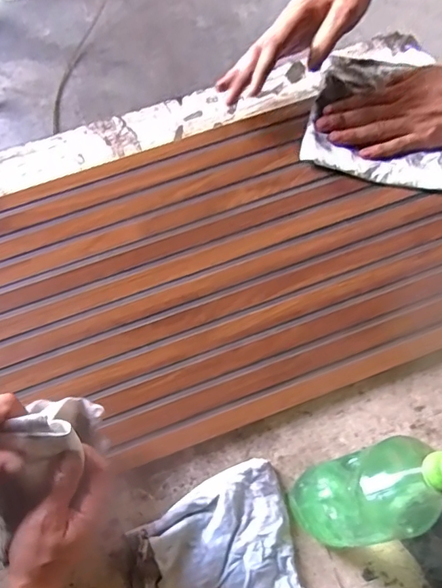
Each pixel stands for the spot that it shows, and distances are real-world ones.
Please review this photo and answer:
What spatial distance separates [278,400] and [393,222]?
282mm

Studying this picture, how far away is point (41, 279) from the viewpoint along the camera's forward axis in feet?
1.784

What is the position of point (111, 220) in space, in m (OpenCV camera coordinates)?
(-0.140, -0.082, 0.595)

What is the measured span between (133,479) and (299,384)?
213mm

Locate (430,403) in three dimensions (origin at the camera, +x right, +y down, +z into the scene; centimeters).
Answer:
(23.3, 13.5, 57.0)

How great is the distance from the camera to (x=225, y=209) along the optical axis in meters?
0.632

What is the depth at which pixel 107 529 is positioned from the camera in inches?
16.99

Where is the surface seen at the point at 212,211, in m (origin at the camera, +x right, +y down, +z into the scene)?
(-0.018, -0.091, 0.627)

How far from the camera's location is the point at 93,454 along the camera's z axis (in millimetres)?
337

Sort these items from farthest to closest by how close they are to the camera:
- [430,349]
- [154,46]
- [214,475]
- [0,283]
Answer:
[154,46] → [430,349] → [0,283] → [214,475]

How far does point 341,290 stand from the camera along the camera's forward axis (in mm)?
603

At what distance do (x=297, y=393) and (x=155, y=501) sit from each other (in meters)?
0.198

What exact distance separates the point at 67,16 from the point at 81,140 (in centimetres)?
164.5

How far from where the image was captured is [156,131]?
2.267 ft

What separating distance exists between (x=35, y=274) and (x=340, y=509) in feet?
1.366

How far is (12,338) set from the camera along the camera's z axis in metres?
0.500

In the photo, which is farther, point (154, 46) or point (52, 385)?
point (154, 46)

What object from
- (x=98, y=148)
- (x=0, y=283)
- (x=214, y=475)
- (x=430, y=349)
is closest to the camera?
(x=214, y=475)

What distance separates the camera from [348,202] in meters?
0.665

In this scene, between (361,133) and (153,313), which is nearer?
(153,313)

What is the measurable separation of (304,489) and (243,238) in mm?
308

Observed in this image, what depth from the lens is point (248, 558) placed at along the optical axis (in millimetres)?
434

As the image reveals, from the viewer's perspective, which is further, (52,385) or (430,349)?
(430,349)
